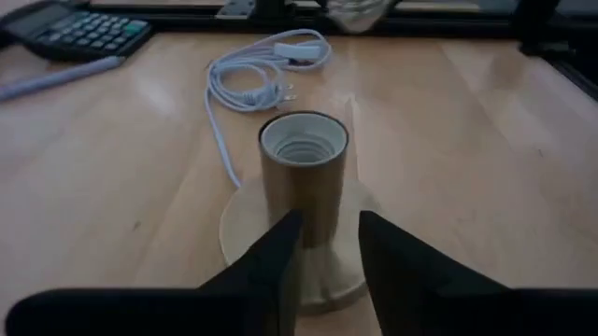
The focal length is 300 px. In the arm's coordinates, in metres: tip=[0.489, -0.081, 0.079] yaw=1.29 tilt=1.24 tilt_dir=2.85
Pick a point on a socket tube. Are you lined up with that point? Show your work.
Socket tube: at (303, 177)
Spot straight below the gripper: (320, 301)
Error right in the image ≈ -0.010 m
Error up in the image ≈ 0.014 m
Image right, in the arm's axes = (cos(yaw), sin(yaw)) = (cos(1.29), sin(1.29)) = (0.277, 0.961)
Image up, in the arm's axes = (-sin(yaw), cos(yaw)) = (-0.961, 0.277)
Move = error right · image right + error up · image up = -0.010 · (0.277, 0.961) + 0.014 · (-0.961, 0.277) = (-0.016, -0.006) m
New position = tip + move = (0.489, -0.081) + (-0.016, -0.006) = (0.473, -0.087) m
Length of the move = √((-0.016)² + (-0.006)²) = 0.017 m
Lined up (within 0.02 m)? 0.017 < 0.02, so yes
